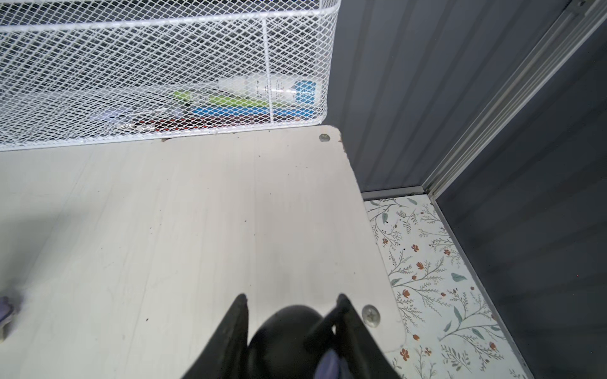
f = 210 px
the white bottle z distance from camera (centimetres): 24.1
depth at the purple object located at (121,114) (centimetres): 22.4
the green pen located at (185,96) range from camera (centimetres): 24.7
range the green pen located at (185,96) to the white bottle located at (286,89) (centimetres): 11.7
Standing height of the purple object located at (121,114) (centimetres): 2.6
